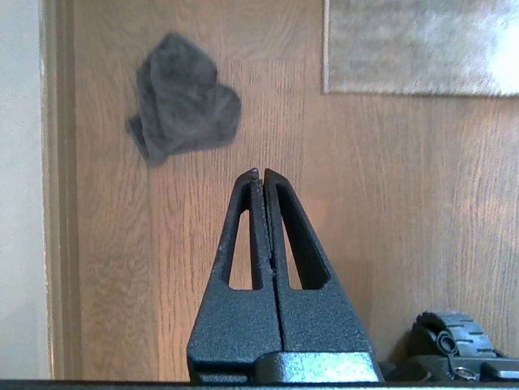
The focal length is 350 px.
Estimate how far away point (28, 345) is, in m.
0.479
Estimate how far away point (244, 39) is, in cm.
55.5
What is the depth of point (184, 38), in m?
0.553
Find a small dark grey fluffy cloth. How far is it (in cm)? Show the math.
Position in the image: (186, 121)
Endpoints: (144, 61), (206, 148)
Apparent span = √((206 − 144)² + (148 − 61)²) = 107 px
True span ≈ 16.8 cm
Distance from the camera = focal length × true span ÷ apparent span = 350 × 16.8 ÷ 107 = 55.0 cm
